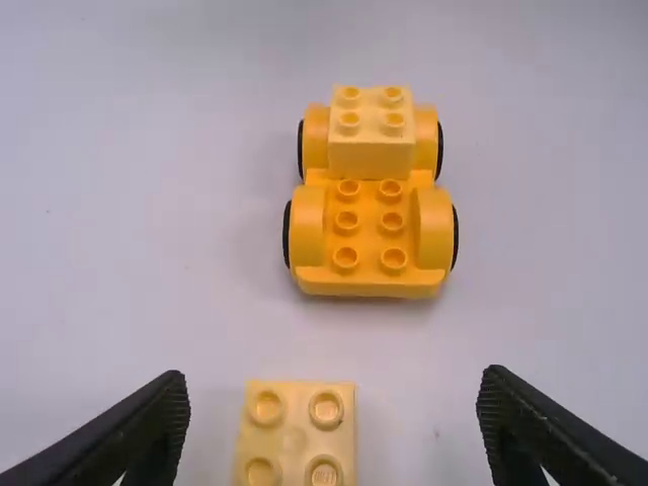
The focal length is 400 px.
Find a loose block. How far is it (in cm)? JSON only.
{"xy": [295, 440], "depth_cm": 10.1}
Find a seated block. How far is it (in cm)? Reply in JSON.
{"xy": [372, 152], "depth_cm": 14.6}
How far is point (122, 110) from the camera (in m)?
0.22
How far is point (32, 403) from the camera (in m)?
0.13
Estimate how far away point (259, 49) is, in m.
0.26
